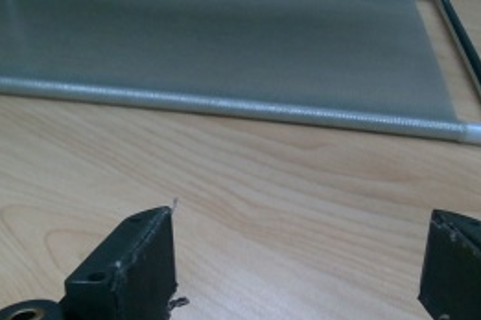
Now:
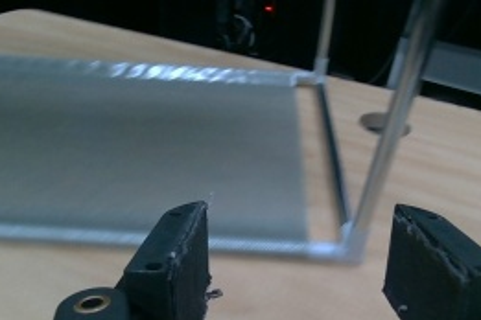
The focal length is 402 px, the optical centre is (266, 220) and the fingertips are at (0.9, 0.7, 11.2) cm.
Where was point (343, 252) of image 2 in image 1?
out of view
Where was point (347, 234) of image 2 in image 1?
out of view
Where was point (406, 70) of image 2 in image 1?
out of view
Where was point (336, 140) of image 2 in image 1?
[470, 47]
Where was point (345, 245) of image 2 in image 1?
out of view
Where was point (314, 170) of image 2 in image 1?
[449, 70]
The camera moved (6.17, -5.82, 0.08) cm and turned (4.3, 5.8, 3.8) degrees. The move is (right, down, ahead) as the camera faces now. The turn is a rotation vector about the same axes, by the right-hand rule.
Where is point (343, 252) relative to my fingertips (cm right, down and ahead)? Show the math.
Match in image 1: out of view, so can't triangulate
Estimated depth ≈ 24.4 cm
Right of the camera = (x - centre x) × depth / focal length = (343 - 266) × 24.4 / 402 = 4.7 cm
Down from the camera = (y - centre y) × depth / focal length = (252 - 220) × 24.4 / 402 = 1.9 cm
Offset = (right, down, depth) - fingertips = (4.7, 1.9, 24.4) - (0.9, 0.7, 11.2) = (3.8, 1.2, 13.2) cm
Would the fingertips close on that exact spot? no
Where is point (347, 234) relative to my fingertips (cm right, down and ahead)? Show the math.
Match in image 1: out of view, so can't triangulate
Estimated depth ≈ 25.0 cm
Right of the camera = (x - centre x) × depth / focal length = (347 - 266) × 25.0 / 402 = 5.0 cm
Down from the camera = (y - centre y) × depth / focal length = (234 - 220) × 25.0 / 402 = 0.9 cm
Offset = (right, down, depth) - fingertips = (5.0, 0.9, 25.0) - (0.9, 0.7, 11.2) = (4.1, 0.2, 13.8) cm
Would the fingertips close on that exact spot? no
